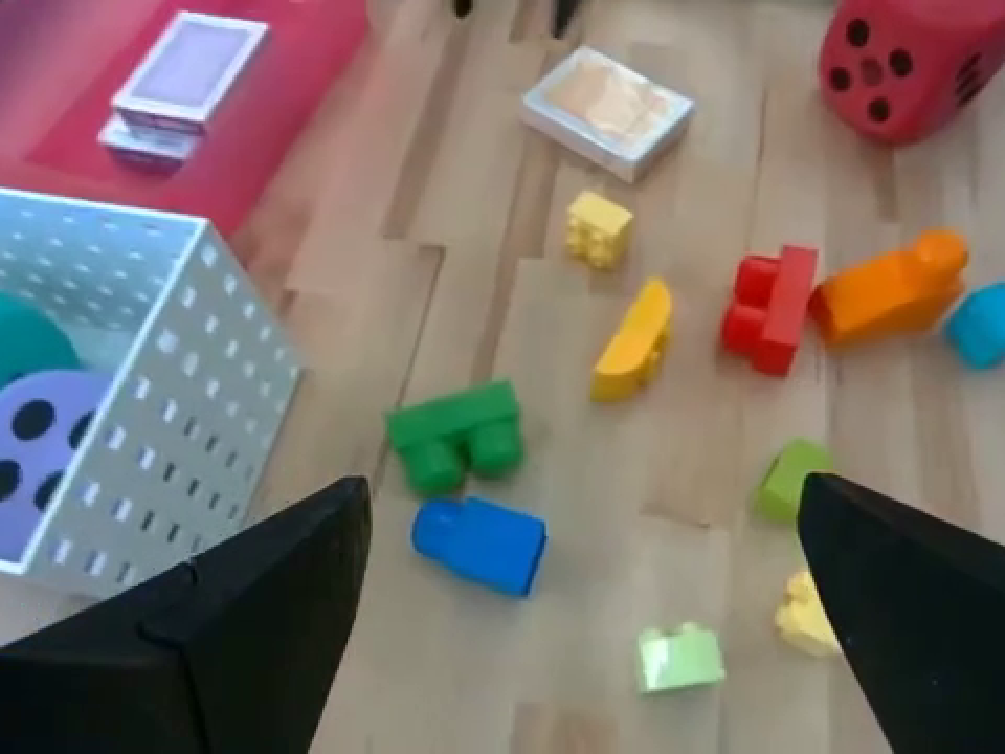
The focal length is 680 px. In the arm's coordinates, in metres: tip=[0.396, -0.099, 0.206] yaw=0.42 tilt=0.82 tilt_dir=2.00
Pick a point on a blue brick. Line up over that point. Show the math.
Blue brick: at (478, 537)
Spot straight below the gripper: (561, 645)
Offset right in the image ≈ -0.037 m
Offset up in the image ≈ 0.042 m
Image right, in the arm's axes = (cos(yaw), sin(yaw)) = (cos(0.42), sin(0.42)) = (0.913, 0.408)
Image up, in the arm's axes = (-sin(yaw), cos(yaw)) = (-0.408, 0.913)
Move = offset right × image right + offset up × image up = -0.037 × (0.913, 0.408) + 0.042 × (-0.408, 0.913) = (-0.051, 0.023) m
Target = tip + move = (0.396, -0.099) + (-0.051, 0.023) = (0.345, -0.076) m
Distance to move = √((-0.051)² + 0.023²) = 0.056 m
Lined up already (within 0.02 m)? 0.056 ≥ 0.02, so no
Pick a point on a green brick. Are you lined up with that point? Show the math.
Green brick: at (777, 493)
Spot straight below the gripper: (561, 645)
Offset right in the image ≈ 0.097 m
Offset up in the image ≈ 0.060 m
Image right, in the arm's axes = (cos(yaw), sin(yaw)) = (cos(0.42), sin(0.42)) = (0.913, 0.408)
Image up, in the arm's axes = (-sin(yaw), cos(yaw)) = (-0.408, 0.913)
Move = offset right × image right + offset up × image up = 0.097 × (0.913, 0.408) + 0.060 × (-0.408, 0.913) = (0.064, 0.094) m
Target = tip + move = (0.396, -0.099) + (0.064, 0.094) = (0.460, -0.005) m
Distance to move = √(0.064² + 0.094²) = 0.114 m
Lined up (within 0.02 m)? 0.114 ≥ 0.02, so no
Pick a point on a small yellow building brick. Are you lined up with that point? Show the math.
Small yellow building brick: at (599, 218)
Spot straight below the gripper: (561, 645)
Offset right in the image ≈ 0.025 m
Offset up in the image ≈ 0.217 m
Image right, in the arm's axes = (cos(yaw), sin(yaw)) = (cos(0.42), sin(0.42)) = (0.913, 0.408)
Image up, in the arm's axes = (-sin(yaw), cos(yaw)) = (-0.408, 0.913)
Move = offset right × image right + offset up × image up = 0.025 × (0.913, 0.408) + 0.217 × (-0.408, 0.913) = (-0.066, 0.208) m
Target = tip + move = (0.396, -0.099) + (-0.066, 0.208) = (0.330, 0.109) m
Distance to move = √((-0.066)² + 0.208²) = 0.218 m
Lined up (within 0.02 m)? 0.218 ≥ 0.02, so no
